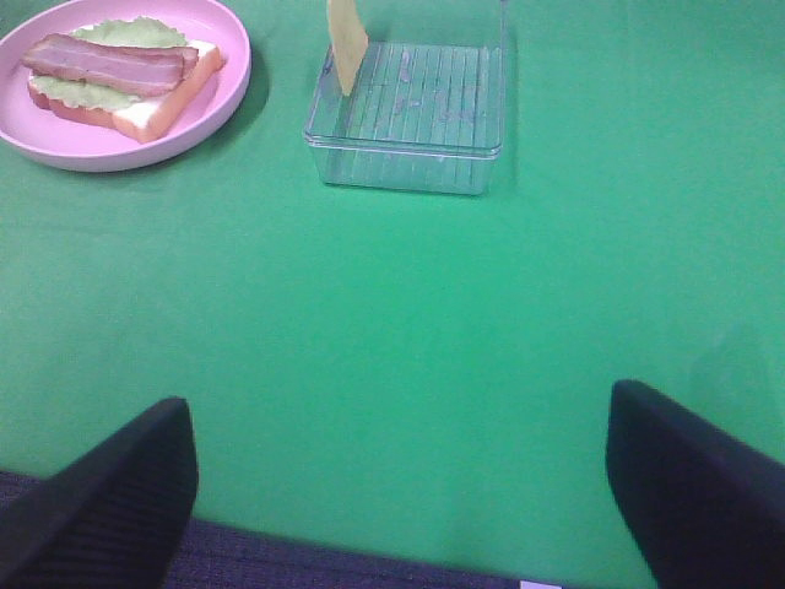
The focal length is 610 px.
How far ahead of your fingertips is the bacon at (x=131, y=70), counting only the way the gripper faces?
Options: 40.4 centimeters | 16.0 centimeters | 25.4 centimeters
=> 40.4 centimeters
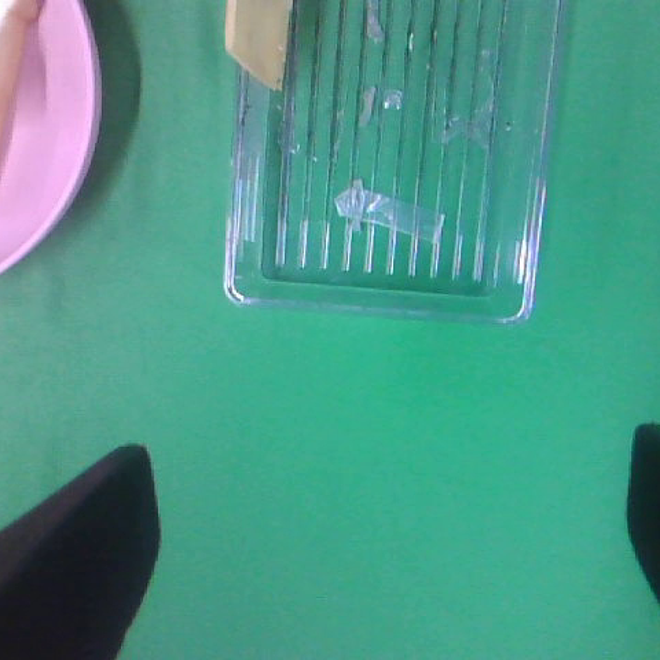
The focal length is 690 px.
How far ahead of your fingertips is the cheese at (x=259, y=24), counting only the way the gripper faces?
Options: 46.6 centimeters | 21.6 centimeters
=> 21.6 centimeters
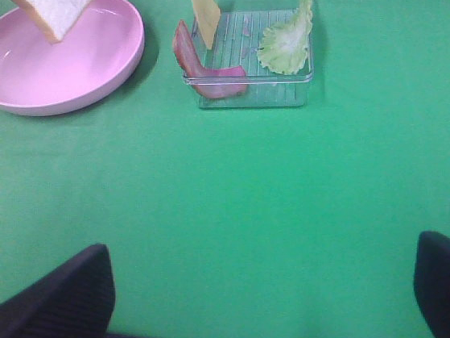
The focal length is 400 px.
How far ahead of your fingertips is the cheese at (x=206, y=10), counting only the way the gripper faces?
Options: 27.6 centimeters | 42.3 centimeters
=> 42.3 centimeters
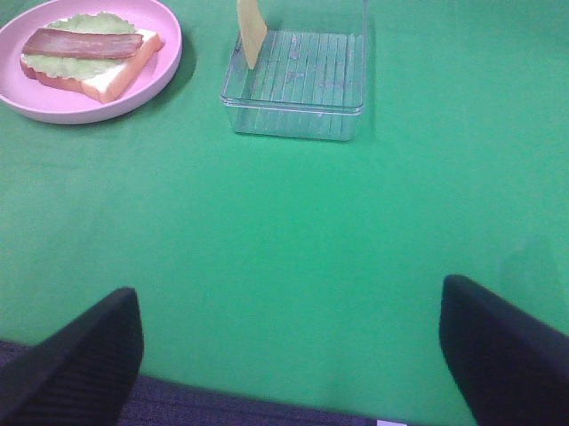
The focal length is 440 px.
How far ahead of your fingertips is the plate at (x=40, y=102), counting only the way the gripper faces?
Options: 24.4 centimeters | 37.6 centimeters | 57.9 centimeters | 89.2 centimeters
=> 37.6 centimeters
